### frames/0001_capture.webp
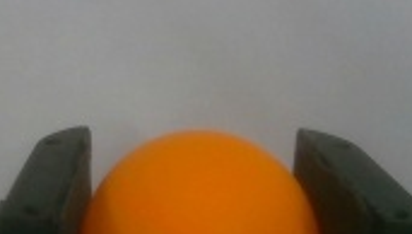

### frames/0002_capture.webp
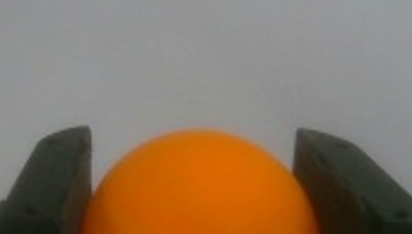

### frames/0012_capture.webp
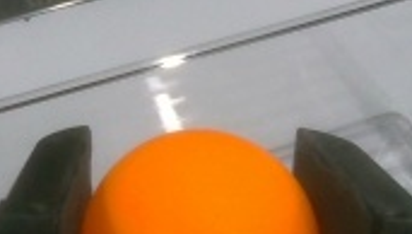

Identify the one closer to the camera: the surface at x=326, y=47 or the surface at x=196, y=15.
the surface at x=326, y=47
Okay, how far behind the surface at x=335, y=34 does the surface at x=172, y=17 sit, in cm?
9.2 centimetres
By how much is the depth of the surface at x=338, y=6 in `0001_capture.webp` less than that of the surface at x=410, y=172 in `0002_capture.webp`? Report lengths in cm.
4.5 centimetres
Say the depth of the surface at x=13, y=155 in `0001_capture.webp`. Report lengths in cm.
11.9 centimetres
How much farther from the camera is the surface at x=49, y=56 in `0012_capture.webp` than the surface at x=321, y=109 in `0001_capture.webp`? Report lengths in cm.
11.8 centimetres
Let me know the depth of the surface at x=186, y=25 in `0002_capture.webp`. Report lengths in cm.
22.3 centimetres
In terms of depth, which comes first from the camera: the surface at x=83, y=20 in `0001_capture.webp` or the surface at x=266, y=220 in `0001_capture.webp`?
the surface at x=266, y=220 in `0001_capture.webp`
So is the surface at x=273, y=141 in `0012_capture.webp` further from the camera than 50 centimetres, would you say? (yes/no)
no
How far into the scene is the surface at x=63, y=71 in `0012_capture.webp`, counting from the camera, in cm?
24.7 centimetres
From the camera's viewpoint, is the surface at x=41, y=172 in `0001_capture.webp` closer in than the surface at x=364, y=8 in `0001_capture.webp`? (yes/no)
yes
